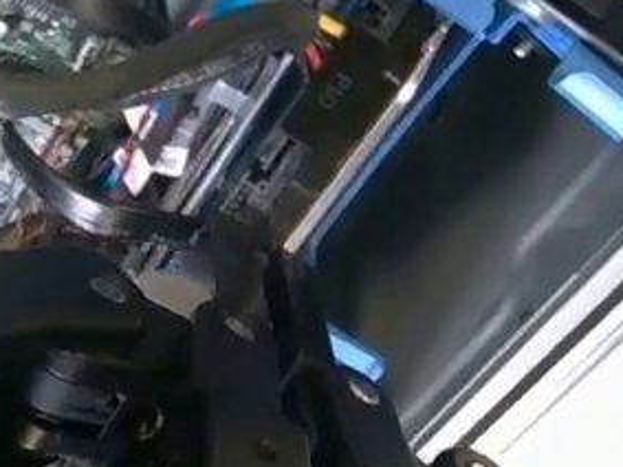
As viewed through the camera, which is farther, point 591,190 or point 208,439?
point 591,190

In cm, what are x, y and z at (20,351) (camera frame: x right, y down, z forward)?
(-3.4, 1.4, 9.9)

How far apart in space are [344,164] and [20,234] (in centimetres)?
13.6

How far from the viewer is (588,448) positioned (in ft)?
1.252

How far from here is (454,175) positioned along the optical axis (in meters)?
0.264

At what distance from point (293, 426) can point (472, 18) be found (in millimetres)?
82

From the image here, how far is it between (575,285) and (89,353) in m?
0.102

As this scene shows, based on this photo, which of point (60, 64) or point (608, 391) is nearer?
point (60, 64)

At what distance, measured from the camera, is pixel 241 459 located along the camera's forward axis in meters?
0.091

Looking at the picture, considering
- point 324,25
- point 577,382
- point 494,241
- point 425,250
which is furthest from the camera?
point 577,382

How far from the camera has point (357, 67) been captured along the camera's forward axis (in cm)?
16.1

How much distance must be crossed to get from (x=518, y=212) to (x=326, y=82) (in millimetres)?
76

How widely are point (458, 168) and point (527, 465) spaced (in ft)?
0.591

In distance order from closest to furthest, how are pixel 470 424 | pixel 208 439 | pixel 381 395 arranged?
pixel 208 439
pixel 381 395
pixel 470 424

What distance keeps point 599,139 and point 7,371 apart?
0.147m

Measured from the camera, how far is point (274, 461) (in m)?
0.094

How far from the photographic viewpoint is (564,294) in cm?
17.3

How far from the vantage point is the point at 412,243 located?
0.262m

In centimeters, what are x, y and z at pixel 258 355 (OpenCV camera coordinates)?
(-0.7, 1.6, 11.5)

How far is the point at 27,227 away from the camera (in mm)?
268

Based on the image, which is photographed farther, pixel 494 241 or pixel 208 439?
pixel 494 241

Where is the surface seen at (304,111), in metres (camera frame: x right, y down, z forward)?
(-0.002, -0.022, 0.164)

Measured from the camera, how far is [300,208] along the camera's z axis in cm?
17.6
